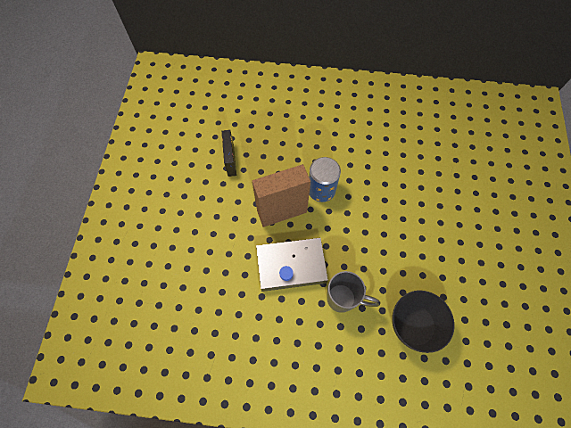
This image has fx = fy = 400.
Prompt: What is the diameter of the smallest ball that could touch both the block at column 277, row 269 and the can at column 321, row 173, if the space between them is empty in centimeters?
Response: 10.6

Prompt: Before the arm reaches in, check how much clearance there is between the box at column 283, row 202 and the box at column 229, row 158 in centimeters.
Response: 11.9

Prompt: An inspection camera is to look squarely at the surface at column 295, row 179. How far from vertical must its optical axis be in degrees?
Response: 1

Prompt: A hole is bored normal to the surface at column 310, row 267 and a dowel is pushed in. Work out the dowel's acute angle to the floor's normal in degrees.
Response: 0

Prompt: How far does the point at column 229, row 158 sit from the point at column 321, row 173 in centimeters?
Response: 23.7

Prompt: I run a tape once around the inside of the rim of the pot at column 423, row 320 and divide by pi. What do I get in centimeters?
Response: 12.6

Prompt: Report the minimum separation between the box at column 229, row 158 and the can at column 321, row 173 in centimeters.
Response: 19.1

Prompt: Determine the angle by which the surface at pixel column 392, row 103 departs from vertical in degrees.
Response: 90

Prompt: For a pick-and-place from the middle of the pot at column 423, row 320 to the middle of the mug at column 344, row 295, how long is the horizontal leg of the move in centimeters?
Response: 17.5

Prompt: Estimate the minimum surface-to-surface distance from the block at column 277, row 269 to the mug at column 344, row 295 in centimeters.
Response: 1.3

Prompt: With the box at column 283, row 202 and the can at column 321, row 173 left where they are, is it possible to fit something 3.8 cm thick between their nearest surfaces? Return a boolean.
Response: False

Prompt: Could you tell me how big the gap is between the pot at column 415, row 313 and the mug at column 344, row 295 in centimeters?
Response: 3.0

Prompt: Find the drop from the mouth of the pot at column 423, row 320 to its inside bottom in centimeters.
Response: 6.6

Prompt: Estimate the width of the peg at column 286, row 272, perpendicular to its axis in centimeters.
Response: 3.2

